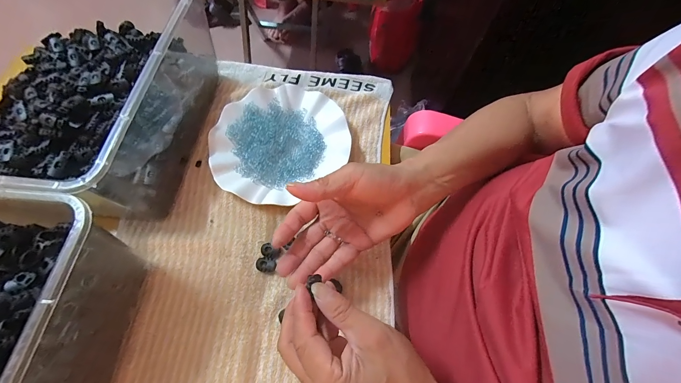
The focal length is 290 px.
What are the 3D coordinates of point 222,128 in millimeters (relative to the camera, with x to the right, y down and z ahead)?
(-160, -85, 391)

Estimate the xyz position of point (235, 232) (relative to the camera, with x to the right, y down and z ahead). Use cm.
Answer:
(-12.9, 5.0, 35.2)

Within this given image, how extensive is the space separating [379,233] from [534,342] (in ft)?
0.505

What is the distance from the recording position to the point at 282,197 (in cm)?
35.5

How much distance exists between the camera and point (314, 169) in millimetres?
386

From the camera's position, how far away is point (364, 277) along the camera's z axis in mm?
340

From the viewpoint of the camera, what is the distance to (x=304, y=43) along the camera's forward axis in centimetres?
121.9

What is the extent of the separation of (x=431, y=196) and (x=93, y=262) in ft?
1.015

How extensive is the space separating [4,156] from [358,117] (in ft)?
1.395

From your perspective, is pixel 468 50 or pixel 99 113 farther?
pixel 468 50

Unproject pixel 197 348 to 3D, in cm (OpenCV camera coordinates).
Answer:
(-15.2, 16.6, 30.5)

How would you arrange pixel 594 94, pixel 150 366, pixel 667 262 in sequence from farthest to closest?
pixel 150 366 > pixel 594 94 > pixel 667 262

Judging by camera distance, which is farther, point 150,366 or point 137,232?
point 137,232

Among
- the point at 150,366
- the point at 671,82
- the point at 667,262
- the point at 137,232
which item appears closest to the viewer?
the point at 667,262

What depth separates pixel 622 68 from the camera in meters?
0.244

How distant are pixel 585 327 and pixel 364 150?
0.298 m

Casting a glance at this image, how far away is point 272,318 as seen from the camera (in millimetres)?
315

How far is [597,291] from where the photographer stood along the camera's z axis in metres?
0.201

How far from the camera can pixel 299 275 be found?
280 millimetres

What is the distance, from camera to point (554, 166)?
0.269 metres

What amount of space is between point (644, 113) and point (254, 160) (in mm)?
372

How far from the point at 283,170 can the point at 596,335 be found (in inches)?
13.24

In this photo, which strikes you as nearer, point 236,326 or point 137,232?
point 236,326
